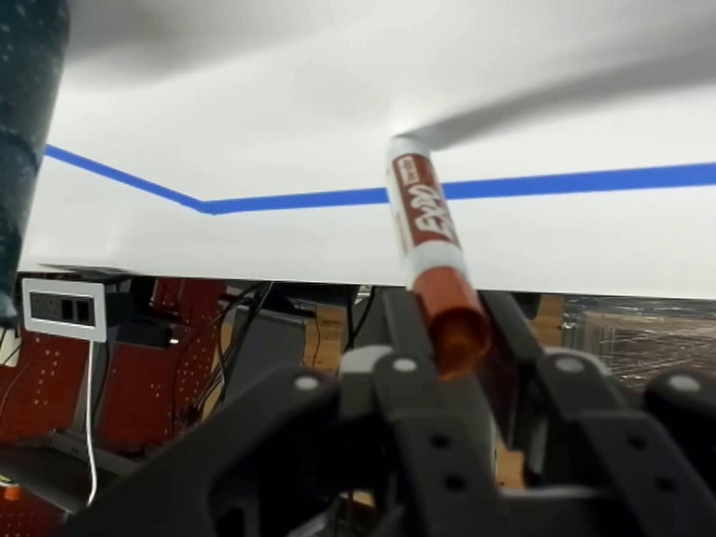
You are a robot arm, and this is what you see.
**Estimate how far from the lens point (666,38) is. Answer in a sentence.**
It's 16.5 cm away.

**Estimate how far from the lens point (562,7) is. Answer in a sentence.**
It's 15.8 cm away.

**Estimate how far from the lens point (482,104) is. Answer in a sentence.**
It's 21.4 cm away.

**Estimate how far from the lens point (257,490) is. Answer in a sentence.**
It's 10.1 cm away.

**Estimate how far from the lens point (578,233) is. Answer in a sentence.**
It's 34.8 cm away.

